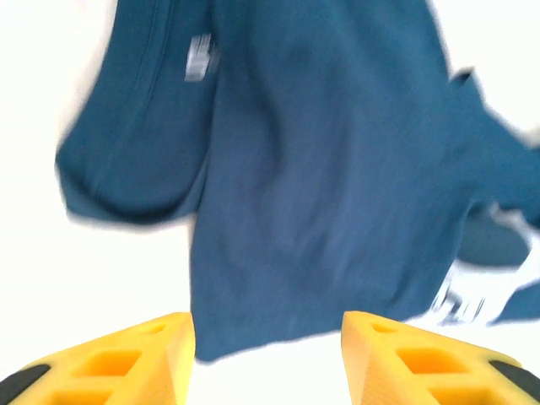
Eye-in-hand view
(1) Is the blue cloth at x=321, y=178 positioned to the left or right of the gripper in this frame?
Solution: From what I can see, right.
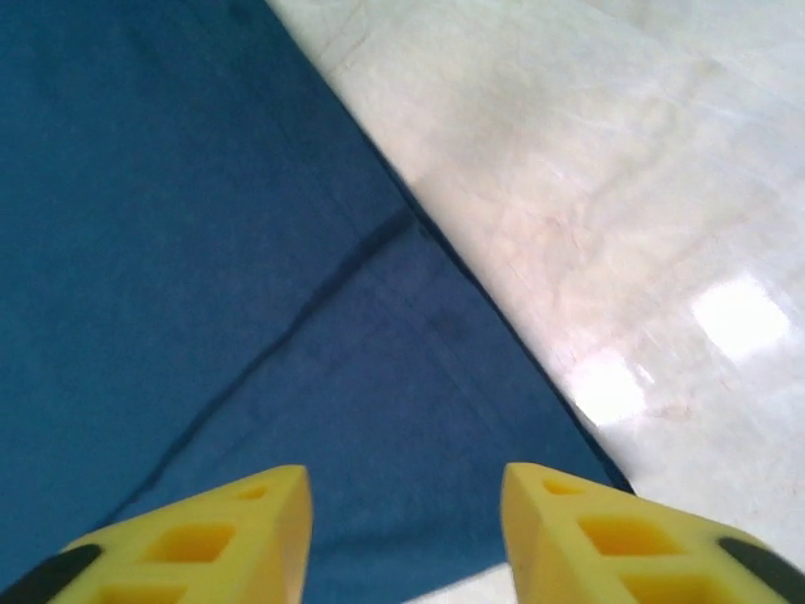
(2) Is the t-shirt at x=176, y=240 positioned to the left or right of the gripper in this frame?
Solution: From what I can see, left.
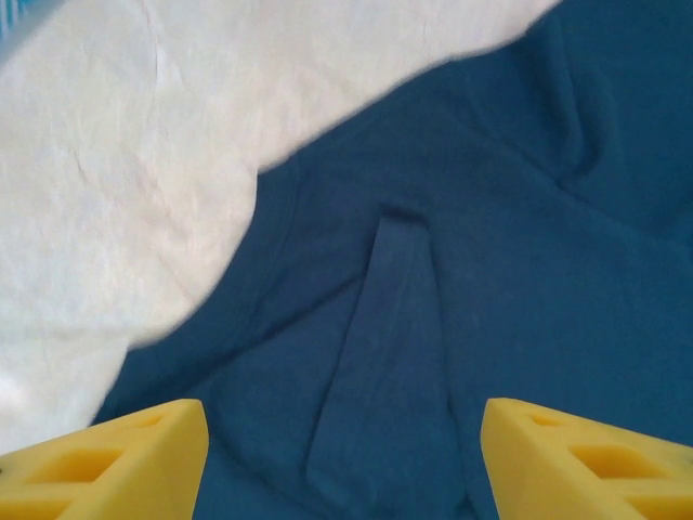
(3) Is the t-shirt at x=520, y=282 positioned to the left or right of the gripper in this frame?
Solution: From what I can see, right.
